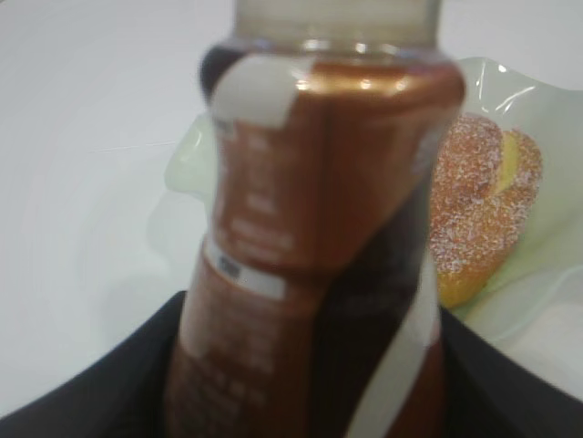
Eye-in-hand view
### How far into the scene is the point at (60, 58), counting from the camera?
It's roughly 19.7 in from the lens.

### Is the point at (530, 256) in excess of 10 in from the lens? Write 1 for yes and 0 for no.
0

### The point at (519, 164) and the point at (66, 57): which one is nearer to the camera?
Looks like the point at (519, 164).

